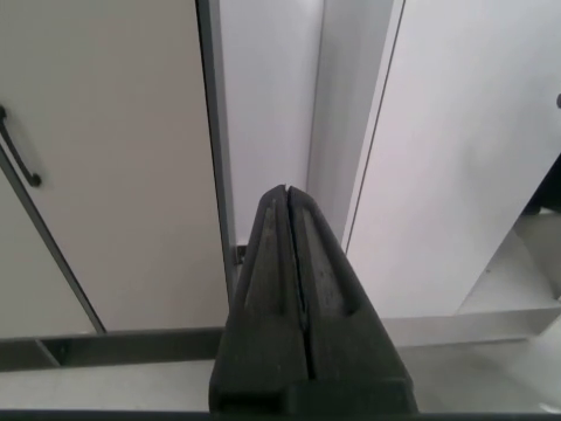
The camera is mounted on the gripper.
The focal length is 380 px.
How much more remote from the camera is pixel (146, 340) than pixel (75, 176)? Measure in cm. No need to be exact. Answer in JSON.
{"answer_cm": 36}
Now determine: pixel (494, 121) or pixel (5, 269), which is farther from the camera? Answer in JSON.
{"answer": "pixel (5, 269)"}
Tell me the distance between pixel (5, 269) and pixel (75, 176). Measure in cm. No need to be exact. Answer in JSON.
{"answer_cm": 23}
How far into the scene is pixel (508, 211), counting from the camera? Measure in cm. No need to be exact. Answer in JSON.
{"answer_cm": 56}
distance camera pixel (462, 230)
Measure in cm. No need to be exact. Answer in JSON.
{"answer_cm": 58}
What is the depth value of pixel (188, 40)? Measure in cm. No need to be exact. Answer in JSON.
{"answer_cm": 33}
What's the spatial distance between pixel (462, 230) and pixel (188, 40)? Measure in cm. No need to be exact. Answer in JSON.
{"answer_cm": 47}
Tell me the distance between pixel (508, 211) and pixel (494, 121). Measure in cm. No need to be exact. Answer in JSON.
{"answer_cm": 19}
